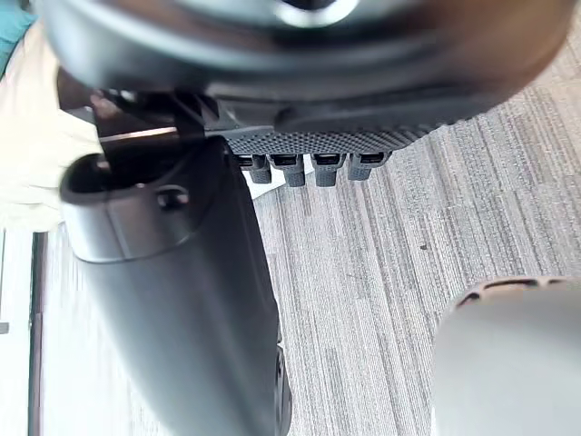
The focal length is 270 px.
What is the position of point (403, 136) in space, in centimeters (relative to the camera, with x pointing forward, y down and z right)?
(7.6, -2.3, 2.9)

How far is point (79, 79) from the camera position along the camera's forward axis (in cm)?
5.0

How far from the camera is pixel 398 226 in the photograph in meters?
0.591

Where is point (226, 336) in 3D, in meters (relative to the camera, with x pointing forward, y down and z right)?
(0.065, 0.028, -0.017)

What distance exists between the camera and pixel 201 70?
4.9 centimetres

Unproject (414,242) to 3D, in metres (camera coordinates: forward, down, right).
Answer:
(0.571, 0.046, 0.244)

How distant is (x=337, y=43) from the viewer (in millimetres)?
42

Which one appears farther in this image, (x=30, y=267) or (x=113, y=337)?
(x=30, y=267)

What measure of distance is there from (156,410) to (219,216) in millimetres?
54

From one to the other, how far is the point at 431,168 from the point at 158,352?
61.5cm

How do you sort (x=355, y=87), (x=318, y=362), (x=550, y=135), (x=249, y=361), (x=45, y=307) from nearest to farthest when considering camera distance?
(x=355, y=87) → (x=249, y=361) → (x=550, y=135) → (x=318, y=362) → (x=45, y=307)

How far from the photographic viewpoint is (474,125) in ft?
1.783

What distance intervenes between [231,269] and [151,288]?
16 millimetres

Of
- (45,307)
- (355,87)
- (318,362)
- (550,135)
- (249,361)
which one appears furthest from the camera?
(45,307)

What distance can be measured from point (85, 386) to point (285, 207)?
112.4cm

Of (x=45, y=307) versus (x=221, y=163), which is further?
(x=45, y=307)

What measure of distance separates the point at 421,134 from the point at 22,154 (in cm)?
111.2

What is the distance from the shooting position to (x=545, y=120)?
1.599ft

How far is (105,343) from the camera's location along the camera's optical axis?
105.4cm

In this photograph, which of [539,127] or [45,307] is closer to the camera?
[539,127]

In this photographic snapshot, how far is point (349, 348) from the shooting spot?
608mm

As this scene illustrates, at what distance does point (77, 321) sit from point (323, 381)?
1.151 meters

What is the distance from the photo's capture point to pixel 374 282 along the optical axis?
0.601 meters
